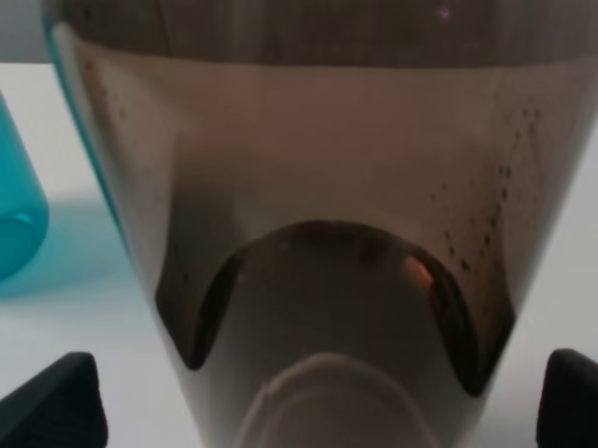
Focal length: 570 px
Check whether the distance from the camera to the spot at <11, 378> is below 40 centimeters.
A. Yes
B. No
A
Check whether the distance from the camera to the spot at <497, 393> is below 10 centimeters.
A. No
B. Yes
A
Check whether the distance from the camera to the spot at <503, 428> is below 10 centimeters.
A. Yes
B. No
B
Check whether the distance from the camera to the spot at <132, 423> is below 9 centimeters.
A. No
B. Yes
A
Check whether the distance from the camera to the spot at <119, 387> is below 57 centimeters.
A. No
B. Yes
B
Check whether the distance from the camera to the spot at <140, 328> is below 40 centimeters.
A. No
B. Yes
B
